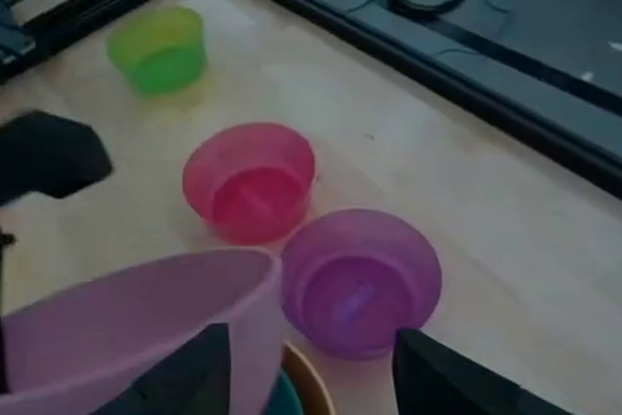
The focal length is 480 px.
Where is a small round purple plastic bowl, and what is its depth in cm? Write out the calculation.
Position in the image: (362, 261)
Edge pixels: (296, 327), (418, 233)
Apparent span = sqrt((418 - 296)**2 + (327 - 233)**2) = 154 px
True span ~ 11.7 cm
Distance from the camera = focal length * true span / apparent span = 480 * 11.7 / 154 = 36.5 cm
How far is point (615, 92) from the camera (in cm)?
140.2
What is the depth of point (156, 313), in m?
0.246
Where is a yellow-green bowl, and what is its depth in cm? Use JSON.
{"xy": [150, 68], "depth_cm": 55.9}
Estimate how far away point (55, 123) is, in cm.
18.7
